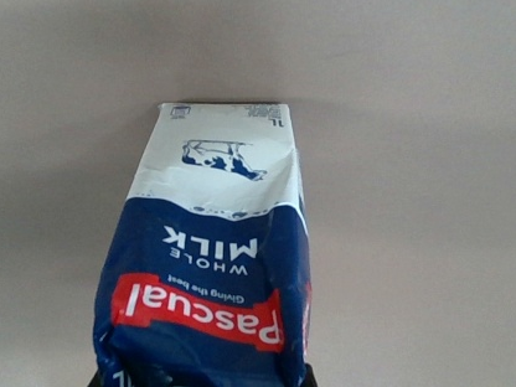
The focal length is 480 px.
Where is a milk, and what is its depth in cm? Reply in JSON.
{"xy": [207, 272], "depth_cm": 15.5}
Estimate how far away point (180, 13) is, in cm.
26.2
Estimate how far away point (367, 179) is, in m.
0.309
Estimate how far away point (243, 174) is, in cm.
20.9
